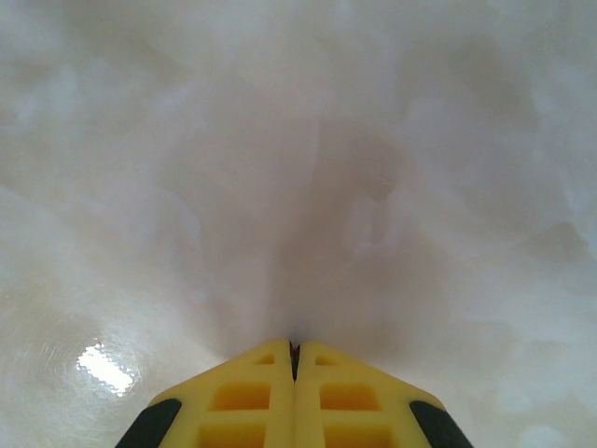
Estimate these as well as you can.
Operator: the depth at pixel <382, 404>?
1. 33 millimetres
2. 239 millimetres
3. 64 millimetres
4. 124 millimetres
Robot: 3
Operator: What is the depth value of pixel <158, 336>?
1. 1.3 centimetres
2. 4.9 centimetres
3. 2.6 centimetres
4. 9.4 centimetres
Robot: 4
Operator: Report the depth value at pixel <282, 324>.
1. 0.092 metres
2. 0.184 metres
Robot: 1
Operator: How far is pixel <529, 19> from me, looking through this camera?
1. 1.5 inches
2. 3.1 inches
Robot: 2
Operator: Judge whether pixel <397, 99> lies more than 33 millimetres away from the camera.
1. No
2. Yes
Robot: 2
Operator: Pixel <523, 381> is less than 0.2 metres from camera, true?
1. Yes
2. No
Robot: 1
